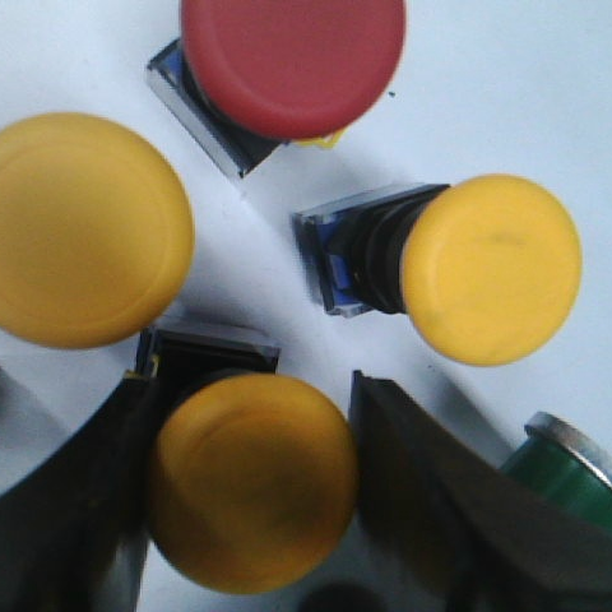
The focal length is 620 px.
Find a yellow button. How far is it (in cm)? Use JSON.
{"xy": [70, 228], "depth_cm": 9.9}
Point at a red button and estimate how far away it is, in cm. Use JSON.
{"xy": [292, 69], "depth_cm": 10.4}
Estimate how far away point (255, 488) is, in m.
0.105
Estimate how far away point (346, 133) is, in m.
0.187
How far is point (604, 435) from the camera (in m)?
0.223
